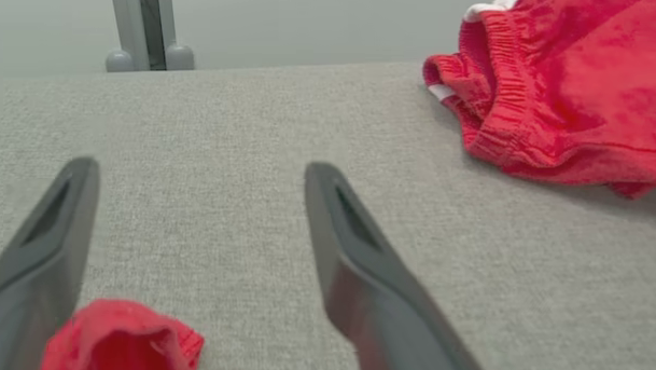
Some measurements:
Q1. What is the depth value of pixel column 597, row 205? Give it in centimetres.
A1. 27.8 cm

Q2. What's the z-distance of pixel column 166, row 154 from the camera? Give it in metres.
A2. 0.282 m

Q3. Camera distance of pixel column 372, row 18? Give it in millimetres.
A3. 726 mm

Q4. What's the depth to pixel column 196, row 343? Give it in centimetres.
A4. 18.3 cm

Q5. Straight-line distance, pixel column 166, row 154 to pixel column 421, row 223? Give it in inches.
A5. 5.4 in

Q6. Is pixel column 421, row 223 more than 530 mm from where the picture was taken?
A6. no

